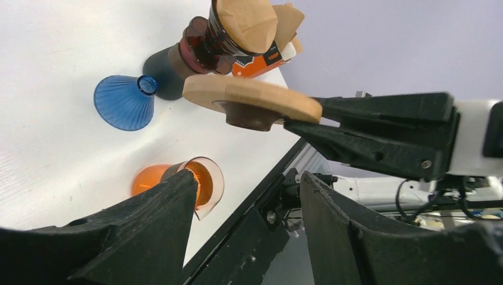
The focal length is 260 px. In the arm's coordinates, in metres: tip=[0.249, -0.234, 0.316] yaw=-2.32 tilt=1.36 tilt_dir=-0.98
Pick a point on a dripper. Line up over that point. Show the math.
Dripper: pixel (121, 103)
Where the gripper would land: (88, 213)
Error right in the picture ~ 0.008 m
Error up in the picture ~ 0.172 m
Picture right, in the arm's axes = (cos(yaw), sin(yaw)) = (cos(-2.32), sin(-2.32)) = (-0.681, -0.732)
Picture up, in the arm's axes = (-sin(yaw), cos(yaw)) = (0.732, -0.681)
Move = error right * picture right + error up * picture up = 0.008 * (-0.681, -0.732) + 0.172 * (0.732, -0.681) = (0.120, -0.123) m
Target = tip + move = (0.249, -0.234) + (0.120, -0.123) = (0.369, -0.357) m
Length of the move = sqrt(0.120**2 + (-0.123)**2) = 0.172 m
Lined up before moving (within 0.02 m)? 0.172 >= 0.02, so no
